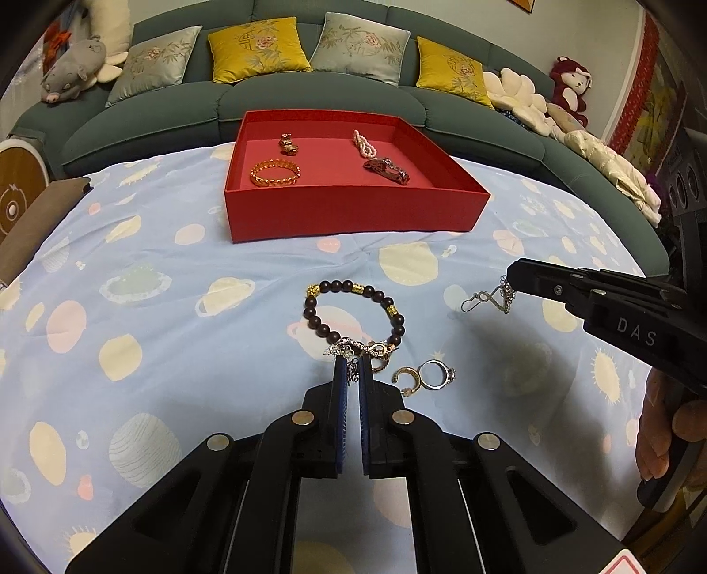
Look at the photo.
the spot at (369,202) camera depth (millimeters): 210
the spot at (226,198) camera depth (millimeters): 169
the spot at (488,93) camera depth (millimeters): 1023
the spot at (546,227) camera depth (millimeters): 334
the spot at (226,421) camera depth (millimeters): 126
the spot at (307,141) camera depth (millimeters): 349
